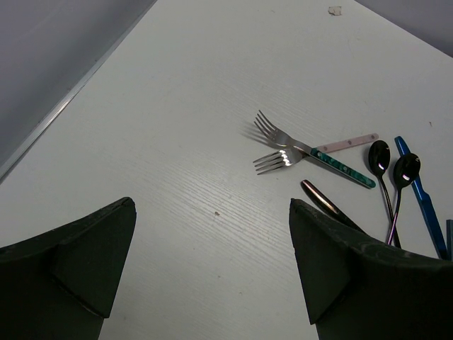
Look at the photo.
Estimate the left/right move needed to align the gripper with the teal-handled fork seen at column 277, row 136. (Unit: centimeters) Write numbers in words.

Nine centimetres to the right

Estimate the left/right move needed to align the gripper with the blue-handled knife seen at column 423, row 198. (Unit: centimeters) Write numbers in words.

Thirty-two centimetres to the right

Going 38 centimetres along the direction the fingers point: short of the teal-handled fork seen at column 277, row 136 still?

No

From the camera, how far is the blue-handled knife seen at column 423, row 198, in centimeters? Write numbers in words.

Forty-three centimetres

